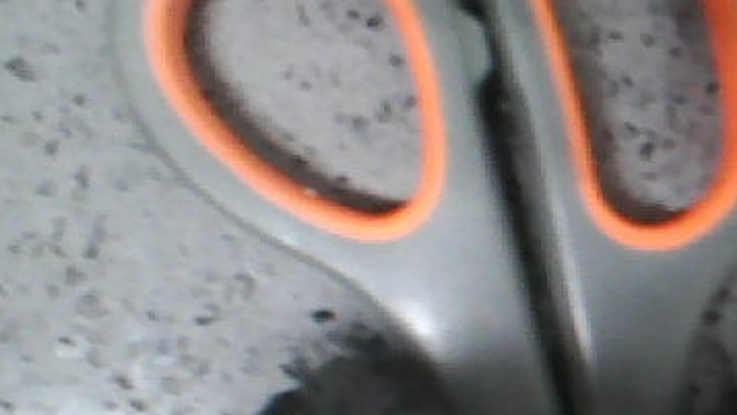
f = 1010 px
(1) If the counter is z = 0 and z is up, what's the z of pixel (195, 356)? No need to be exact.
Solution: 0.00 m
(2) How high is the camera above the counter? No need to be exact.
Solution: 0.13 m
